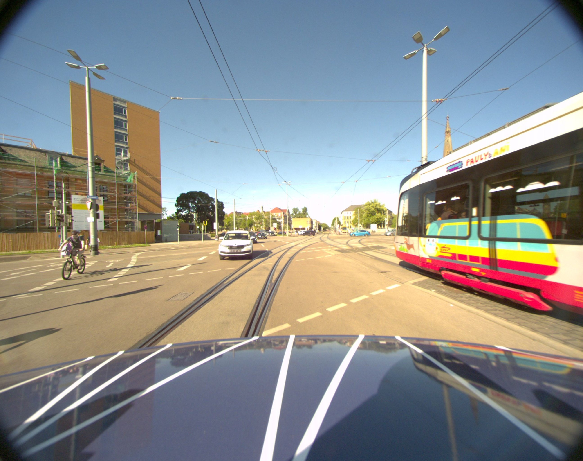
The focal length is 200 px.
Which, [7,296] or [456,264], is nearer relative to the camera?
[456,264]

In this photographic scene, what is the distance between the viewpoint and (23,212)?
30.5 meters

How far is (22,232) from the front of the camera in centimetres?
2665

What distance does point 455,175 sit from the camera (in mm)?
4690

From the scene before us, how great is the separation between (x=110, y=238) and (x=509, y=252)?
3869cm

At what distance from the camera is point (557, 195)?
9.56 feet

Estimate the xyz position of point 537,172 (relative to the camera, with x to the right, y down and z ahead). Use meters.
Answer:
(3.71, -0.91, 3.10)

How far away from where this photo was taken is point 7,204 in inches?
1017

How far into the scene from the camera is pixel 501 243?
12.0 ft

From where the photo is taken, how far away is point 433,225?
5291mm

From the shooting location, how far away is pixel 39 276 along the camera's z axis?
358 inches

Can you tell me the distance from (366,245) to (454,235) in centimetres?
1622

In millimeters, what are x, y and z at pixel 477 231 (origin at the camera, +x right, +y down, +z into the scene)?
(3730, -25, 4131)

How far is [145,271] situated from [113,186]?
108ft

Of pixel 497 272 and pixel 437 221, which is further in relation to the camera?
pixel 437 221

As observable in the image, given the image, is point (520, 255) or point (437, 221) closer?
point (520, 255)

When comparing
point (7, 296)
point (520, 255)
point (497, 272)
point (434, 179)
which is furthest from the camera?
point (7, 296)

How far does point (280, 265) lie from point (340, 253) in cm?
562

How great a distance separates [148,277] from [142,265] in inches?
143

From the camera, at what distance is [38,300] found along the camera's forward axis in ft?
18.8

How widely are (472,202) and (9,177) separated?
45.7 meters

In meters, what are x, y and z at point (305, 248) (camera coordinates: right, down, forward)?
(1.21, 1.46, 18.73)

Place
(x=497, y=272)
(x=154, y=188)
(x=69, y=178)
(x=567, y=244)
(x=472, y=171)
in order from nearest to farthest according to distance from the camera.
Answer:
1. (x=567, y=244)
2. (x=497, y=272)
3. (x=472, y=171)
4. (x=69, y=178)
5. (x=154, y=188)
